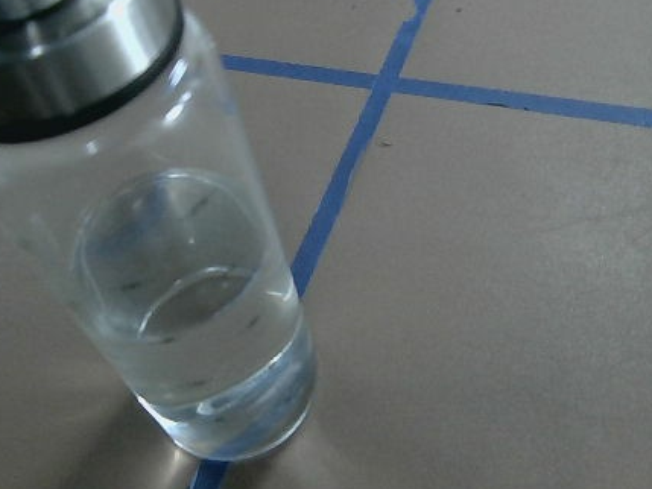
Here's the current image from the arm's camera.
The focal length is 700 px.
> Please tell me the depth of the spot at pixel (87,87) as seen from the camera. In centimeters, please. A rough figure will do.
about 12 centimeters
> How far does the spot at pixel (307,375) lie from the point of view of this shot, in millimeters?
about 240 millimeters
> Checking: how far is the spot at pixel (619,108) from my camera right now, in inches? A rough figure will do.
about 12 inches
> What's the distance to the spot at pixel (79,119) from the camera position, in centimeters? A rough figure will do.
about 12 centimeters
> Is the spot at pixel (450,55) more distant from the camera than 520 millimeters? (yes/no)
no
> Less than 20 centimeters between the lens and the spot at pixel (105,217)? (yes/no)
yes
